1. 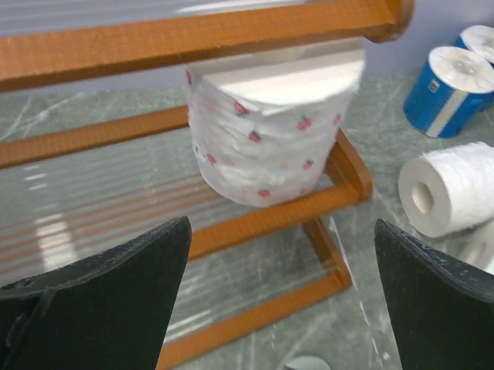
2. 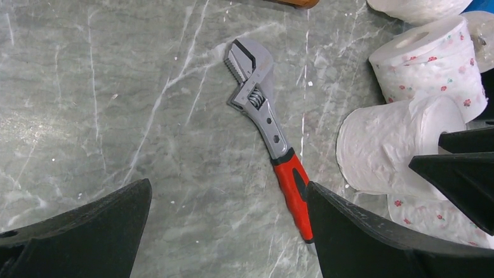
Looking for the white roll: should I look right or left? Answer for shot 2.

Right

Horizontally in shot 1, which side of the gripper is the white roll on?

Right

